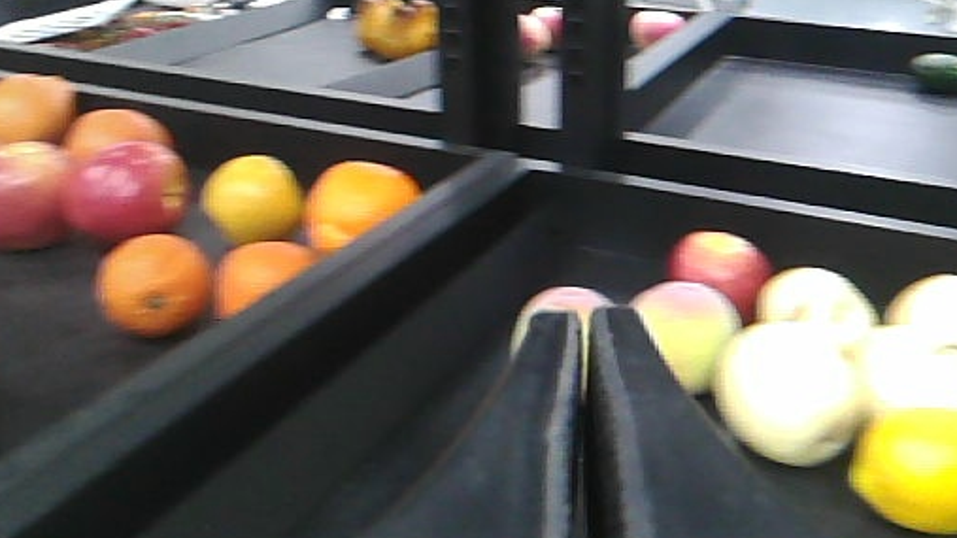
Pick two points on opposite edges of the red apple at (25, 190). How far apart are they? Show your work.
Actual span ≈ 9.3 cm
Opposite edges: (25, 142), (25, 248)
Span in pixels = 248 - 142 = 106 px
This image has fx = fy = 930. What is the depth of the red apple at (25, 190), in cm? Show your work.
Distance = focal length * actual span / span in pixels = 930 * 9.3 / 106 = 81.6 cm
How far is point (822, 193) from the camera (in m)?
0.869
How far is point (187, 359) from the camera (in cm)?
53.8
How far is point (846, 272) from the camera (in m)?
0.775
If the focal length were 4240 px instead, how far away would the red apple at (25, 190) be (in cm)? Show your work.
Distance = focal length * actual span / span in pixels = 4240 * 9.3 / 106 = 372.0 cm
